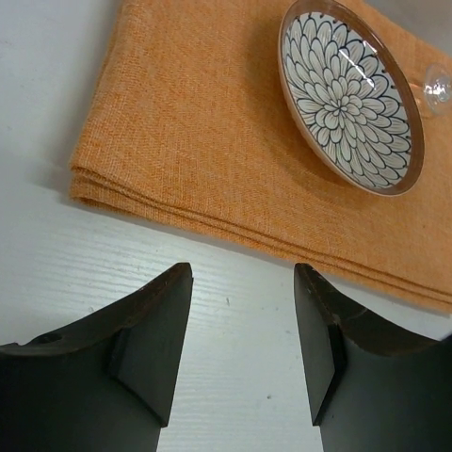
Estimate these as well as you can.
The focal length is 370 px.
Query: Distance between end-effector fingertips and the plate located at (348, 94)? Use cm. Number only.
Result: 30.5
